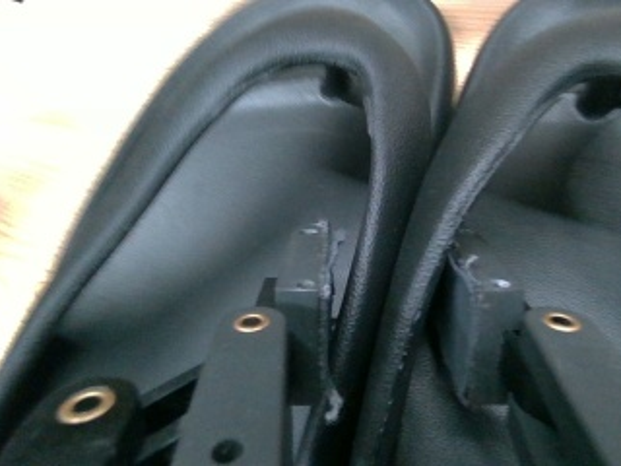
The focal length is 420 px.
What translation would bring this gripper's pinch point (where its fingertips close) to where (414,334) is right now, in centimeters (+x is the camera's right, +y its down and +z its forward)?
(0.2, 1.3, -3.1)

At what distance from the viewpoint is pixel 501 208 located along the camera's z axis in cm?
12.3

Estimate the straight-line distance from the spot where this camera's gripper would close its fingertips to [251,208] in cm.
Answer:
7.6

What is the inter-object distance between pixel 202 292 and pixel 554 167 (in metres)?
0.13

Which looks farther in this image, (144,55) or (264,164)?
(144,55)

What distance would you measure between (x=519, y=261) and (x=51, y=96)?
279 millimetres

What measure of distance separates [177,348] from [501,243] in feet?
0.37

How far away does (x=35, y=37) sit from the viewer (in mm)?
306

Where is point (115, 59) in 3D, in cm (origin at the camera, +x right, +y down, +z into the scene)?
(-11.5, -10.3, 26.0)

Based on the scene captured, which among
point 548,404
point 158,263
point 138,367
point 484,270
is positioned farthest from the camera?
point 158,263

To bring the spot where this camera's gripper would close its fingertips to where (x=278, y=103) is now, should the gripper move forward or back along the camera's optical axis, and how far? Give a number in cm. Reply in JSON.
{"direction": "forward", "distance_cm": 7.0}

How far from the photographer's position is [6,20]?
333 millimetres

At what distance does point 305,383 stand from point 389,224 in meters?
0.03

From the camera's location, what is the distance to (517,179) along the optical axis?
0.13 metres

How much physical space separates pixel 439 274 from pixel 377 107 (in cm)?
3.7

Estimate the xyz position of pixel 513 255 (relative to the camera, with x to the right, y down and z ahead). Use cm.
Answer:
(5.6, 0.6, 11.1)

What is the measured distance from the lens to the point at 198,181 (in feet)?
0.60

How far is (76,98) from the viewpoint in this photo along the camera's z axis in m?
0.26

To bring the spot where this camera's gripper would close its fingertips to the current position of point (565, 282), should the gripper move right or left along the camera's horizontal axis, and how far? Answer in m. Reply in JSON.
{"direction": "right", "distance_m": 0.045}

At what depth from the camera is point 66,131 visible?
245 millimetres

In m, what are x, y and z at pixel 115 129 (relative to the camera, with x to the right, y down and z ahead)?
(-0.102, -0.055, 0.230)

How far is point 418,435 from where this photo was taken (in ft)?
0.31

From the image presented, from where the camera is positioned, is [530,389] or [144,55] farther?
[144,55]

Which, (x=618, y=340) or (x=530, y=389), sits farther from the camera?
(x=618, y=340)

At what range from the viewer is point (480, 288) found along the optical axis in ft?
0.23

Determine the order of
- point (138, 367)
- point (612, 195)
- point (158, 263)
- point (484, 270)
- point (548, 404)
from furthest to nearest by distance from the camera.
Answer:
point (158, 263) > point (138, 367) > point (612, 195) > point (484, 270) > point (548, 404)
